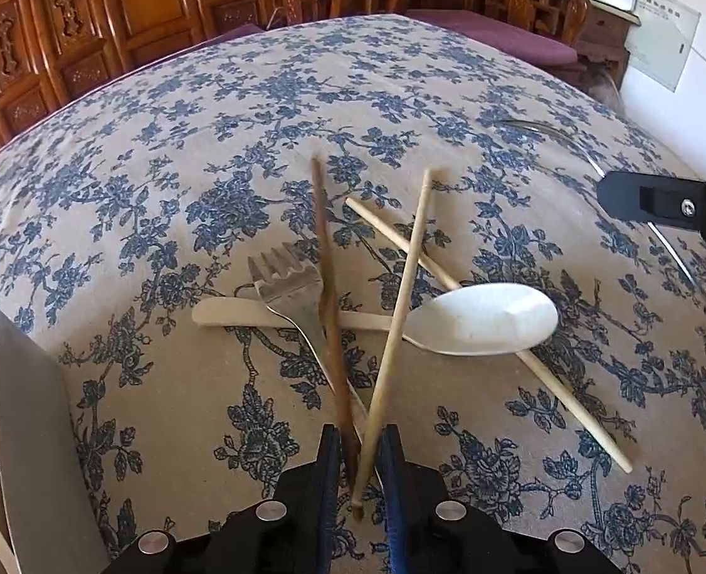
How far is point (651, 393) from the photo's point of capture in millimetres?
138

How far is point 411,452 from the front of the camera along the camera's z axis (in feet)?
0.42

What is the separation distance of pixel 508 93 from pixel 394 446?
14.49 inches

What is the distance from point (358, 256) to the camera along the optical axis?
0.628 ft

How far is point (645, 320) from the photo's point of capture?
16.3 centimetres

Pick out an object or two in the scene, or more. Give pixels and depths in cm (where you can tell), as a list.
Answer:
- blue floral tablecloth (173, 196): 23.2 cm
- dark brown chopstick (327, 290): 17.0 cm
- pale chopstick (399, 315): 16.0 cm
- white plastic spoon (487, 318): 15.3 cm
- grey holder (29, 416)
- metal fork (283, 285): 15.9 cm

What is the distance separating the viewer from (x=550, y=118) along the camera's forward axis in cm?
30.4

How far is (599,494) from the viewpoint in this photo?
4.43 inches

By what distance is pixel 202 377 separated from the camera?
151mm

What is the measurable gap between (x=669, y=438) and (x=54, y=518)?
254mm

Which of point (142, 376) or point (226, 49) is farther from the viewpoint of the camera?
point (226, 49)

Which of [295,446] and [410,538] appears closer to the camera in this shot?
[410,538]

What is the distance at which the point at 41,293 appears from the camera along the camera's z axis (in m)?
0.19

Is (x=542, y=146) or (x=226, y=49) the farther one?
(x=226, y=49)

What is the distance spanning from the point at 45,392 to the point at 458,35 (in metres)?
0.65

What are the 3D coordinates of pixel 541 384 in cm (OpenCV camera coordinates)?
(8.0, 3.9, 14.5)

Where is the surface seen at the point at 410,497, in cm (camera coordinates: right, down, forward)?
(1.3, 4.8, 7.9)

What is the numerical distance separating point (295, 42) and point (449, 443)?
0.54m
